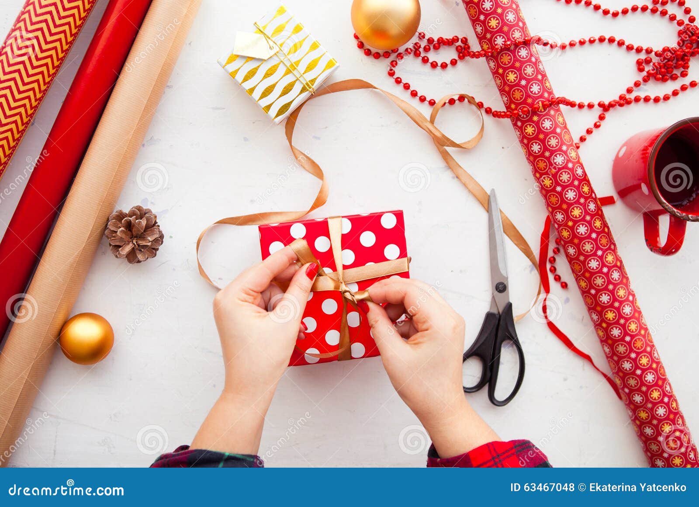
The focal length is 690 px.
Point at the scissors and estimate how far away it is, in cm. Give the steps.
Pixel: (495, 316)
Opposite edges: (493, 190), (495, 404)
Span in pixels = sqrt((495 - 493)^2 + (404 - 190)^2) = 214 px
Actual span ≈ 21.7 cm
Distance from the camera = focal length * actual span / span in pixels = 690 * 21.7 / 214 = 70.0 cm
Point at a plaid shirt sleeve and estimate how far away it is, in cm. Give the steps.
Pixel: (494, 456)
Opposite edges: (427, 460), (545, 455)
Span in pixels = sqrt((545 - 427)^2 + (460 - 455)^2) = 118 px
Actual span ≈ 9.8 cm
Distance from the camera = focal length * actual span / span in pixels = 690 * 9.8 / 118 = 57.3 cm
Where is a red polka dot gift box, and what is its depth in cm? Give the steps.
Pixel: (354, 255)
Opposite edges: (323, 362), (353, 215)
Span in pixels = sqrt((353 - 323)^2 + (362 - 215)^2) = 150 px
Actual span ≈ 14.0 cm
Distance from the camera = focal length * actual span / span in pixels = 690 * 14.0 / 150 = 64.4 cm
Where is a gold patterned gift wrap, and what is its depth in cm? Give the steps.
Pixel: (278, 63)
Opposite edges: (236, 33), (316, 88)
Span in pixels = sqrt((316 - 236)^2 + (88 - 33)^2) = 97 px
Actual span ≈ 9.3 cm
Distance from the camera = focal length * actual span / span in pixels = 690 * 9.3 / 97 = 66.2 cm
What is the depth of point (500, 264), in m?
0.697
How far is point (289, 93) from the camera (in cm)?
66.7
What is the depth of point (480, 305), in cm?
70.5
